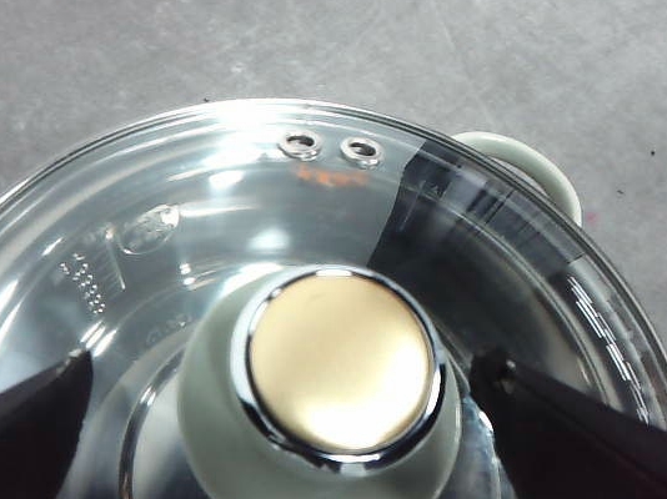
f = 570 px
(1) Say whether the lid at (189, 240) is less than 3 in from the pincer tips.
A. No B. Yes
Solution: A.
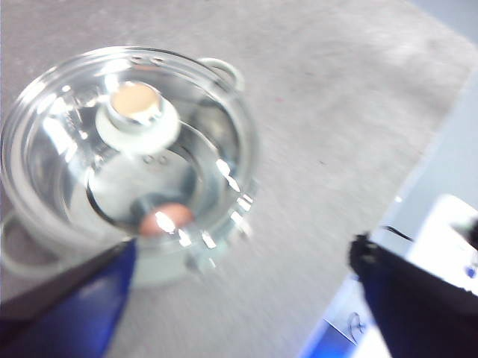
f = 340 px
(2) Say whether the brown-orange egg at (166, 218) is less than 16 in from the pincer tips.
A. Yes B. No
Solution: A.
